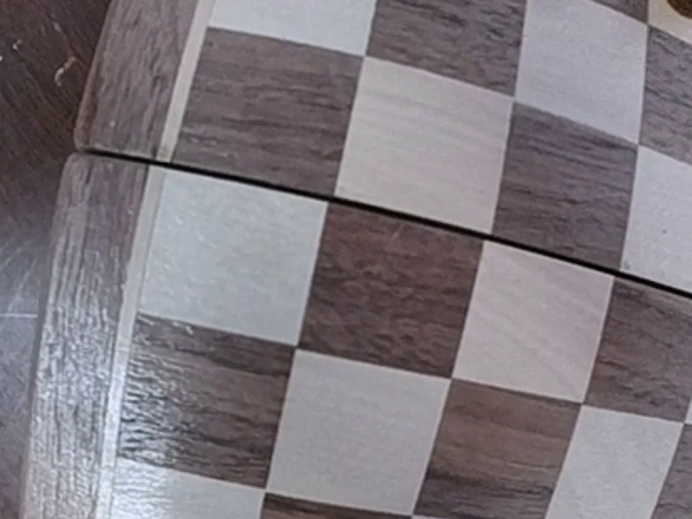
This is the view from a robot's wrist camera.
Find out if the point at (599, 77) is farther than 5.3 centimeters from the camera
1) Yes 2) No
1) Yes
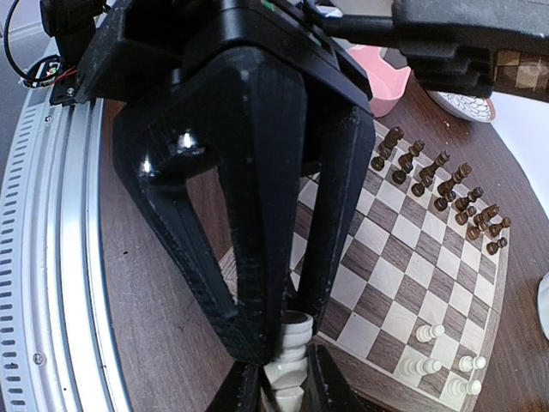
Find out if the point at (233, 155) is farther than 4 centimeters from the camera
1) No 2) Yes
2) Yes
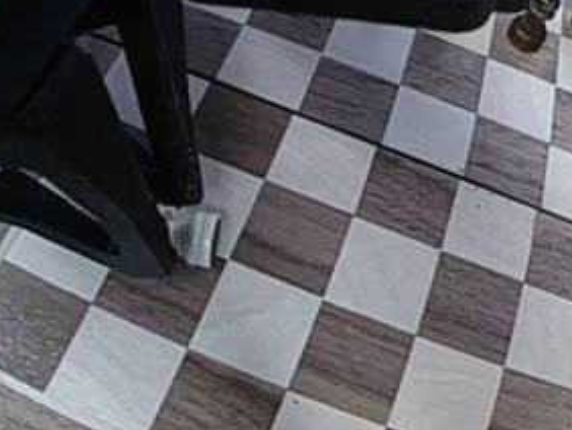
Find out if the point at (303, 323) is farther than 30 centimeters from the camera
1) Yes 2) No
2) No
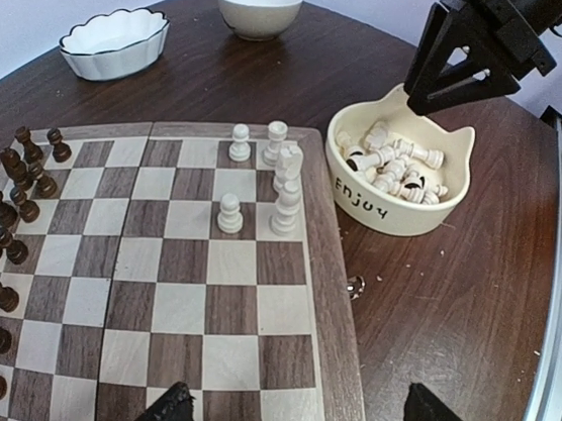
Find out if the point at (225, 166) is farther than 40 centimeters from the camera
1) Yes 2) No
2) No
